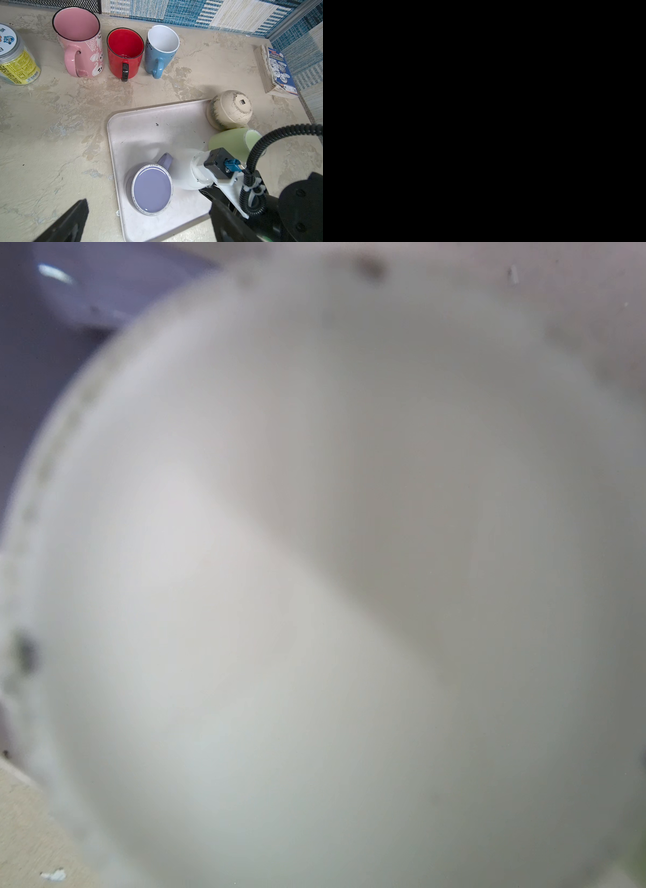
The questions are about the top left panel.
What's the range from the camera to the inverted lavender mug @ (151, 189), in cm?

23.1 centimeters

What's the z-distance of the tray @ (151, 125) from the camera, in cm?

35.6 centimeters

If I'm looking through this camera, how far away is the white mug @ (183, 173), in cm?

25.3 centimeters

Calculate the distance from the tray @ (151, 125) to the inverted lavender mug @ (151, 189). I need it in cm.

15.9 centimeters

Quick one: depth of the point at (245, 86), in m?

0.524 meters

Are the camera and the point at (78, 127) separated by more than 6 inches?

yep

